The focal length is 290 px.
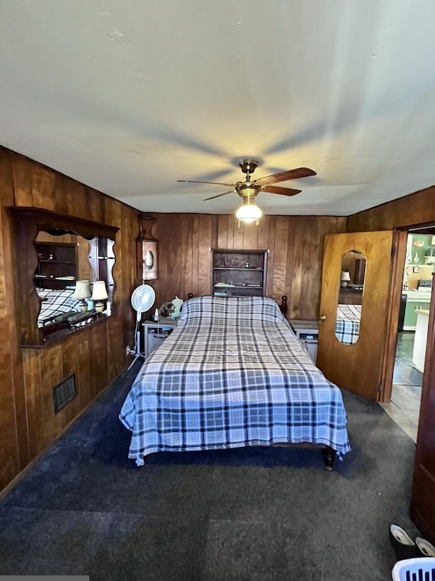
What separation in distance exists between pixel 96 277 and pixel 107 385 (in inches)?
51.4

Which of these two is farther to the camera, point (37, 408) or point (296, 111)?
point (37, 408)

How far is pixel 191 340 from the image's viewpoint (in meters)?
3.09

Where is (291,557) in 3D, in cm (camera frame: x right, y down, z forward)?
(40, 144, 154)

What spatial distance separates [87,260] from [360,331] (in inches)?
124

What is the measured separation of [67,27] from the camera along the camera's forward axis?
854mm

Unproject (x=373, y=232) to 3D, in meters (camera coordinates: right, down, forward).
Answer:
(1.72, -0.63, 3.09)

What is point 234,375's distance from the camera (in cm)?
225

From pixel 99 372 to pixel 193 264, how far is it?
193 cm

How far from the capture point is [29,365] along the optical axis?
215 cm

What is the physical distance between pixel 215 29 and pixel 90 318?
2658 millimetres

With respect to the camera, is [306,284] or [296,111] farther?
[306,284]

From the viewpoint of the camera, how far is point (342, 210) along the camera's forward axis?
3693 millimetres

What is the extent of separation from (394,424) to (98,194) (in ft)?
12.5

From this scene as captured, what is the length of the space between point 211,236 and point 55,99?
3029 mm

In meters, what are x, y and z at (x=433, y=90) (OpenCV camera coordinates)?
(0.83, -0.77, 1.07)

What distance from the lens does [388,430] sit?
8.71 ft

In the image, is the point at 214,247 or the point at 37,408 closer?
the point at 37,408

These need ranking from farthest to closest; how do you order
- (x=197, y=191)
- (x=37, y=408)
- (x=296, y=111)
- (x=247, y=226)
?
(x=247, y=226)
(x=197, y=191)
(x=37, y=408)
(x=296, y=111)

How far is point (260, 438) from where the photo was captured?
7.18 feet

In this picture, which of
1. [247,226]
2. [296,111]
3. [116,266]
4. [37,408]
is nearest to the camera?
[296,111]

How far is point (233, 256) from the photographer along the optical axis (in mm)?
4448

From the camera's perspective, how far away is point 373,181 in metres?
2.37
